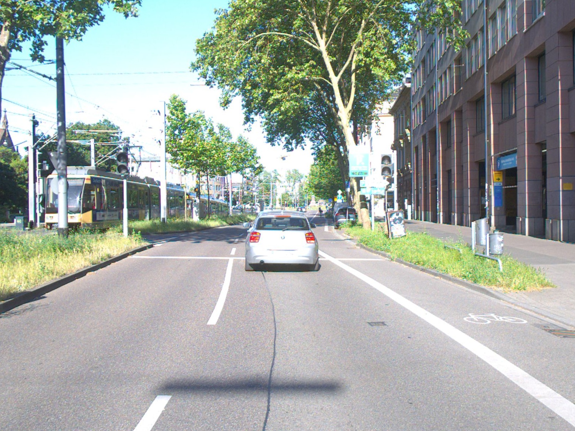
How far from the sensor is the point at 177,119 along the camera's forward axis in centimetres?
4125

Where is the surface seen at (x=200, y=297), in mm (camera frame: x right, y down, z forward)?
(-1472, 1329, 10426)

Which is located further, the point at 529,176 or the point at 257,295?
the point at 529,176

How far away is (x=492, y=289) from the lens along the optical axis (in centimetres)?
1114

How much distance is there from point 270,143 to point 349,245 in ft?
112

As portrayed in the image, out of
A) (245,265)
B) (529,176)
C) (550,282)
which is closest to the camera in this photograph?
(550,282)

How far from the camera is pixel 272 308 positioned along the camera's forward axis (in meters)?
9.40

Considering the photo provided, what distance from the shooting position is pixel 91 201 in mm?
33669

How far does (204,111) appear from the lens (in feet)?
168

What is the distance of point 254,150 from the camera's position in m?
69.3

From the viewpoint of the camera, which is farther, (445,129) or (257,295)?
(445,129)

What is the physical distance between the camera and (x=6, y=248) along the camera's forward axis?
1417 cm

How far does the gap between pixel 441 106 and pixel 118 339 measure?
4153 cm

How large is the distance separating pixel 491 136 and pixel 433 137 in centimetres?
2073

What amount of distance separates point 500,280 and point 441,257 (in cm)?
328

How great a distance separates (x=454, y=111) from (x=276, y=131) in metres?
16.1

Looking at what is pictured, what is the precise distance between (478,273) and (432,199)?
40.9m

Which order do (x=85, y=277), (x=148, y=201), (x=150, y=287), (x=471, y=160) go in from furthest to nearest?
1. (x=148, y=201)
2. (x=471, y=160)
3. (x=85, y=277)
4. (x=150, y=287)

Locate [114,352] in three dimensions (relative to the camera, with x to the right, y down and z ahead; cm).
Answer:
(-185, 140, 664)

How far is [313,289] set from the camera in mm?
11584

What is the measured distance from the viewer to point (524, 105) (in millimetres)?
26122

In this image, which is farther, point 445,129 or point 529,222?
point 445,129

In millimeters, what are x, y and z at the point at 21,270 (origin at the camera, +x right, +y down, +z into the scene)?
(-5343, 1062, 12478)
